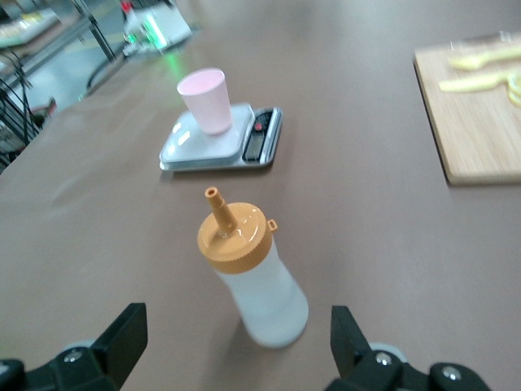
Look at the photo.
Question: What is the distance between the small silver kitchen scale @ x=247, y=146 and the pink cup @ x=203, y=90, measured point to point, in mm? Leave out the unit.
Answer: 113

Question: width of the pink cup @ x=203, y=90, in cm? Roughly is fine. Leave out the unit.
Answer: 7

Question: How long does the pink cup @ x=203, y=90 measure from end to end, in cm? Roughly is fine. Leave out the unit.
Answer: 10

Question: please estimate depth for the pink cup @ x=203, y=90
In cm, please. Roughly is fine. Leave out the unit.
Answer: 51

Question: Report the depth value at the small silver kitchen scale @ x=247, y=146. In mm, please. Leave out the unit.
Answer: 516

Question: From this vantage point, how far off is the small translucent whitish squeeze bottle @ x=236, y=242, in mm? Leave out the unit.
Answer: 217

